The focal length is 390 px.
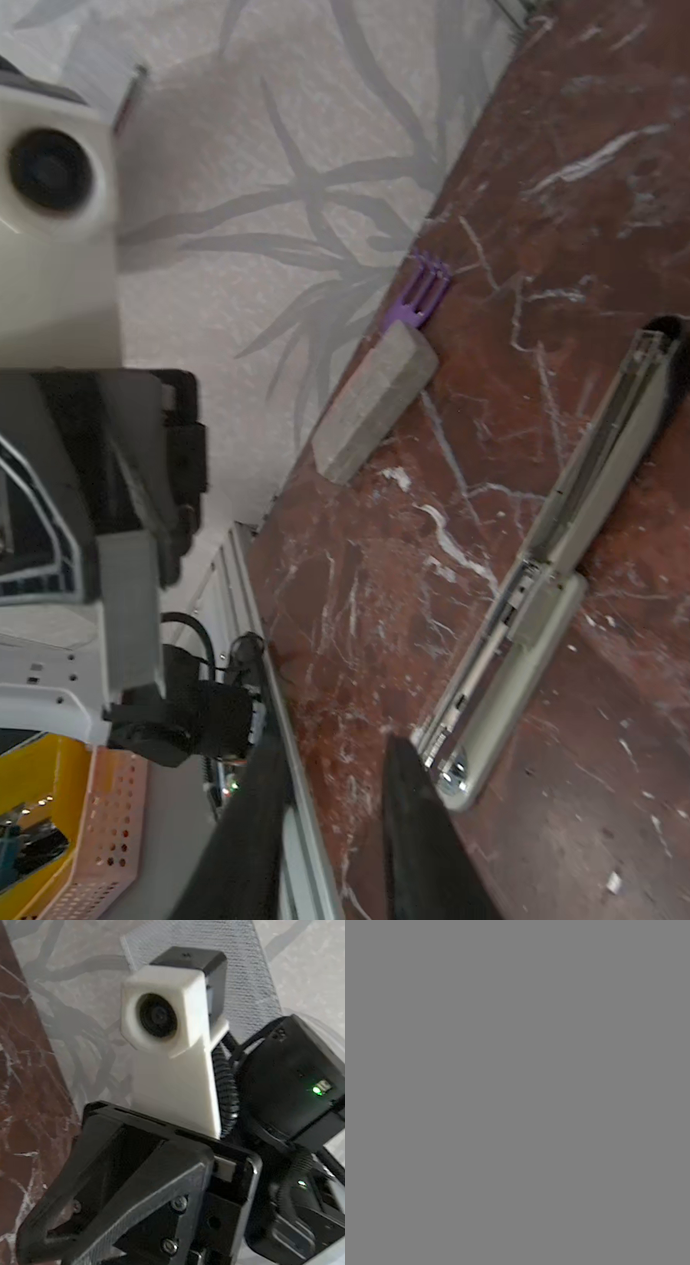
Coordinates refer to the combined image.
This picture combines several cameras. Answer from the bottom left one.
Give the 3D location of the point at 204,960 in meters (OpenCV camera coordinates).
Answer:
(0.012, -0.053, 0.181)

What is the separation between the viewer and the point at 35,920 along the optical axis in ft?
2.352

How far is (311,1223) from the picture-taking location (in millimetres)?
299

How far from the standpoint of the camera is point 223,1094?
0.216 meters

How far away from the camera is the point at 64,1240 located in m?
0.165

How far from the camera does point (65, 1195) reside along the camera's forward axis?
160 mm

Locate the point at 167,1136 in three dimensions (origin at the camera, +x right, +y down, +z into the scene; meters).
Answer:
(-0.004, 0.021, 0.195)

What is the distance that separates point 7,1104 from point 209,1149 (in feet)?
1.291

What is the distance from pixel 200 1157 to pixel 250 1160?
1.08 inches

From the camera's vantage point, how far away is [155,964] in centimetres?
18.1

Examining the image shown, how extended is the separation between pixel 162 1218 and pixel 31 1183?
373 millimetres

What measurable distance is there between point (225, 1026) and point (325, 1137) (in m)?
0.116

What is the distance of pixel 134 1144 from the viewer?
0.201m

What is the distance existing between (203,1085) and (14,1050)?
45.2cm

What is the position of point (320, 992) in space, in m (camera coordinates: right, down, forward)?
(0.225, -0.148, 0.698)

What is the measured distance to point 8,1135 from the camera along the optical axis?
0.488 meters

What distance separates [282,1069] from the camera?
0.821ft

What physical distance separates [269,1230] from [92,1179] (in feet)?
0.479
